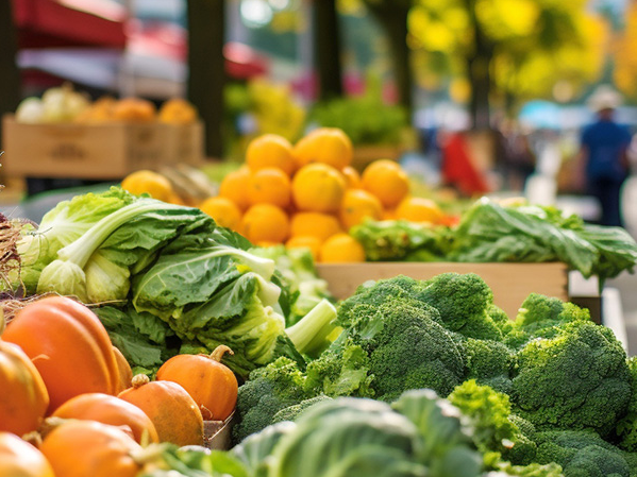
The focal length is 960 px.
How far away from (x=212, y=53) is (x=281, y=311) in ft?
24.8

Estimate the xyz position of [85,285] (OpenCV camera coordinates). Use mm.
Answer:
(-802, 161, 3297)

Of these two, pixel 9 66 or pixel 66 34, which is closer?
pixel 9 66

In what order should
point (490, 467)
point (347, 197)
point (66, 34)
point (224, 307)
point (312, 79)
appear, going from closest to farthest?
point (490, 467)
point (224, 307)
point (347, 197)
point (66, 34)
point (312, 79)

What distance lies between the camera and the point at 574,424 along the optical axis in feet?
8.71

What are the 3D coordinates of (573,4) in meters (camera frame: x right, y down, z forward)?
(10.16, -9.31, 38.12)

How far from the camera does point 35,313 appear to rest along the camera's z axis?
248 cm

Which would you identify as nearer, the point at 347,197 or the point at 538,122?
the point at 347,197

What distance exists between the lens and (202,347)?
11.1ft

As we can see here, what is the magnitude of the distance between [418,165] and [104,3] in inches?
228

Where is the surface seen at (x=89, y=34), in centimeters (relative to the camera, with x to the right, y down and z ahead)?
(-282, -252, 1179)

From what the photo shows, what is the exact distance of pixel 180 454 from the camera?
6.11 feet

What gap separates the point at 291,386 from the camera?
9.57 feet

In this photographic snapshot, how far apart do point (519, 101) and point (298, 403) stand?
63997 mm

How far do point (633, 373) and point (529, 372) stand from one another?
32 cm

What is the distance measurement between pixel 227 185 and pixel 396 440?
3.54m

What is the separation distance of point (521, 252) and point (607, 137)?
34.3 feet

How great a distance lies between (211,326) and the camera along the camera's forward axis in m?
3.33

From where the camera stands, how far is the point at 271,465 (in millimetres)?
1722

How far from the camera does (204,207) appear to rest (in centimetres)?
483

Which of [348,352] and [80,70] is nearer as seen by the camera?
[348,352]

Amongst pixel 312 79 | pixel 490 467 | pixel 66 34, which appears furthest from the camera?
pixel 312 79

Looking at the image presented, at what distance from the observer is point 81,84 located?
19.4 meters
